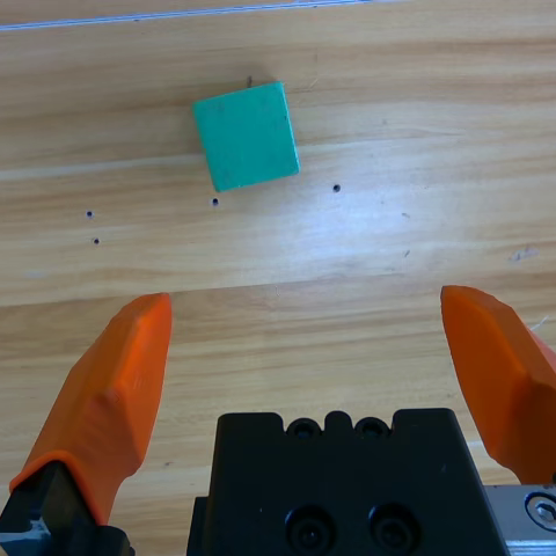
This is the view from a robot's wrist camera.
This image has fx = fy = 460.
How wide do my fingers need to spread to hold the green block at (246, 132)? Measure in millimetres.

Around 39mm across.

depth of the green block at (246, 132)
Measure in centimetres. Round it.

Its depth is about 20cm.

